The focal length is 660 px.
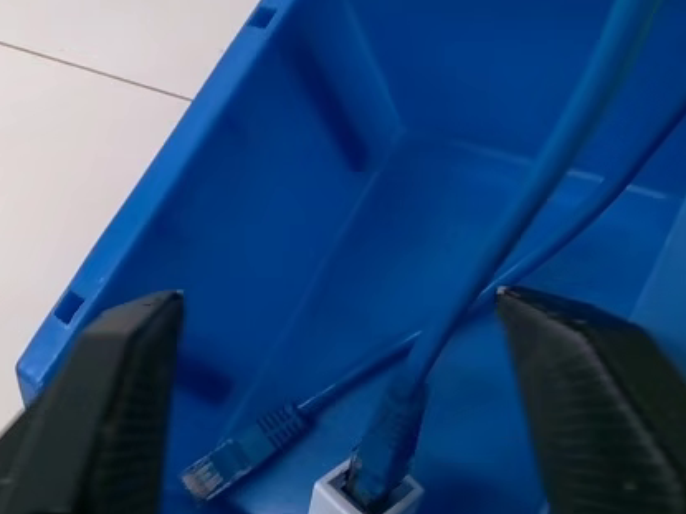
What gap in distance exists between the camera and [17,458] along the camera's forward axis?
6.1cm

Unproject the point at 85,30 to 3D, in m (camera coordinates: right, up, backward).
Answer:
(-0.142, 0.126, -0.347)

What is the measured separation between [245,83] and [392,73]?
0.060 metres

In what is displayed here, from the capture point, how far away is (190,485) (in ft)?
0.643

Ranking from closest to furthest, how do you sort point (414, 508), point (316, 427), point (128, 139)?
point (414, 508), point (316, 427), point (128, 139)

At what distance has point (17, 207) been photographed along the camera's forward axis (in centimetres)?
30.7

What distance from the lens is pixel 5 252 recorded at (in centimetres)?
29.6

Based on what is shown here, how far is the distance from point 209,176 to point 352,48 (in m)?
0.066

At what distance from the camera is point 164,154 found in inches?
6.73

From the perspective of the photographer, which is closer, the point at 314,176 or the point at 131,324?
the point at 131,324

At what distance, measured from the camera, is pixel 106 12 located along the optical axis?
0.346 m

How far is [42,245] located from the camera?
290 millimetres

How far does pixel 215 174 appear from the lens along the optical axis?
0.178m

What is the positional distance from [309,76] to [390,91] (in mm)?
39

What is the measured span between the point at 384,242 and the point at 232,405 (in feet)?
0.246

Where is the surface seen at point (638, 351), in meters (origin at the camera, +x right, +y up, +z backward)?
(0.033, -0.011, -0.077)

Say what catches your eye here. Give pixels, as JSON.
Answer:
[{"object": "blue cable", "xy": [581, 136]}]

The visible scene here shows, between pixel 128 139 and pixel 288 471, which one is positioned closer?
pixel 288 471
